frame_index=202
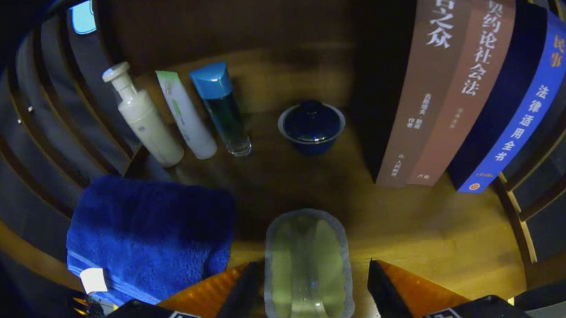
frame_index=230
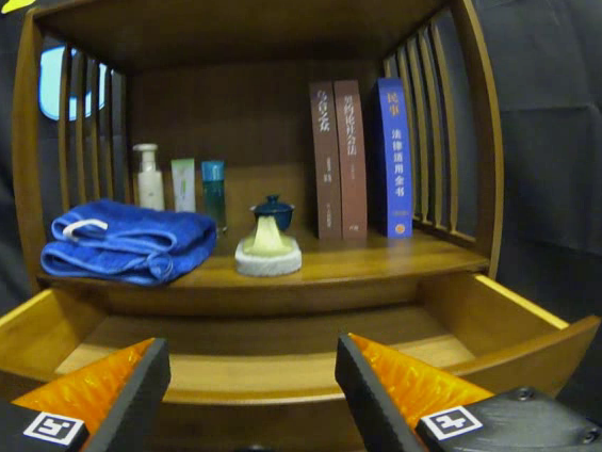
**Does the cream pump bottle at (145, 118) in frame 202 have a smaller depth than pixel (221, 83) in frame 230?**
Yes.

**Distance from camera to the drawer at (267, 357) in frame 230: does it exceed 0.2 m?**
Yes.

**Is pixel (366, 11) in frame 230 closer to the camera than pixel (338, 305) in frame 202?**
No.

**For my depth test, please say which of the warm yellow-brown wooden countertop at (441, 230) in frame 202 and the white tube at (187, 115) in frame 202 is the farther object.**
The white tube.

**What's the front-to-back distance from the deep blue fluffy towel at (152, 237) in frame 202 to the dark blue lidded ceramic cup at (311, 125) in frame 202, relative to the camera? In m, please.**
0.079 m.

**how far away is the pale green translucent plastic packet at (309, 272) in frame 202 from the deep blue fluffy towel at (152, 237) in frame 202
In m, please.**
0.136 m.

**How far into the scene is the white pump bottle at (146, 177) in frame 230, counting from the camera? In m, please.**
0.539 m.

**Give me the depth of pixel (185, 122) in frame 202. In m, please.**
0.254 m.

